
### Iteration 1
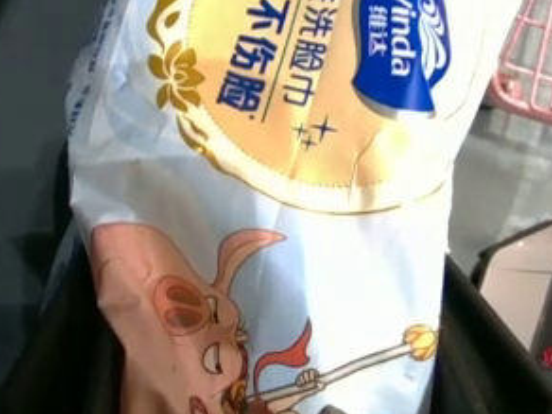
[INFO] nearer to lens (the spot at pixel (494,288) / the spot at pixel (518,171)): spot at pixel (494,288)
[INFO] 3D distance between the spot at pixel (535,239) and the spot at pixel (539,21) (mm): 468

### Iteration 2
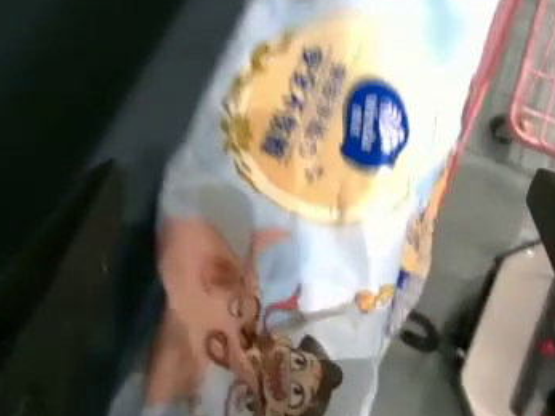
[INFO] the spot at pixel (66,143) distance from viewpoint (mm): 255
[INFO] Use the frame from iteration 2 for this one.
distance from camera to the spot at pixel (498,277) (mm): 958
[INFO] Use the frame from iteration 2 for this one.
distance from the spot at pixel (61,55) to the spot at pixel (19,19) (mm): 30

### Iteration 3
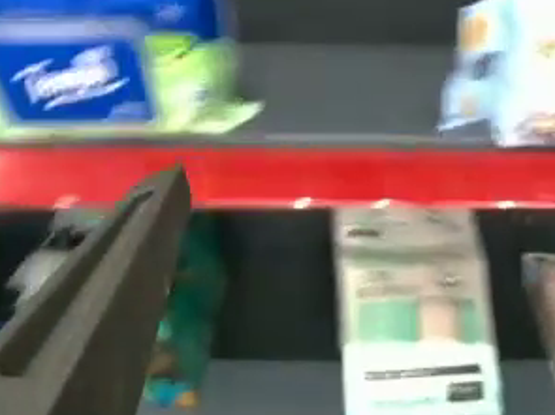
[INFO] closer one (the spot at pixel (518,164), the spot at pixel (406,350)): spot at pixel (518,164)
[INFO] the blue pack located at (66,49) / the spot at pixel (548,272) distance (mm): 638
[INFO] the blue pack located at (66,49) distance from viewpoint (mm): 387

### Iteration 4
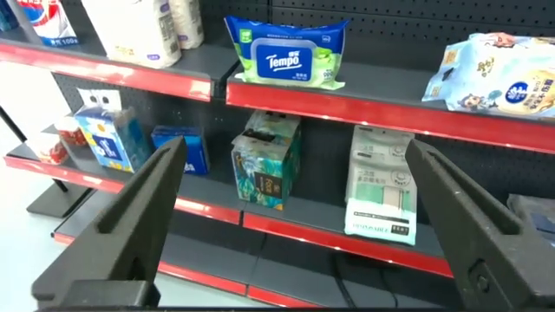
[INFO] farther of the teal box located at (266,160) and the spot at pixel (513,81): teal box located at (266,160)
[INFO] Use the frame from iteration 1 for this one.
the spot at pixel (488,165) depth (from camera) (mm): 1154
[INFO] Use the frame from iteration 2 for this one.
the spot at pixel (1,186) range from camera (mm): 250
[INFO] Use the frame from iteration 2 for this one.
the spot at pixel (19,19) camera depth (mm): 269
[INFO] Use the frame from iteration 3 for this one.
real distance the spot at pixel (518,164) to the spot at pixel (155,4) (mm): 243
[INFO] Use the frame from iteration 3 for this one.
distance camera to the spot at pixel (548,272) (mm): 769
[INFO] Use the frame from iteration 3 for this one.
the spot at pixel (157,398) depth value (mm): 726
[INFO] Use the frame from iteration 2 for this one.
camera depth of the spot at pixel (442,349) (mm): 1065
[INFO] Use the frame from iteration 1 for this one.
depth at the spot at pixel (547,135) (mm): 1175
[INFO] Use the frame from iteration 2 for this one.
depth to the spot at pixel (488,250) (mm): 1122
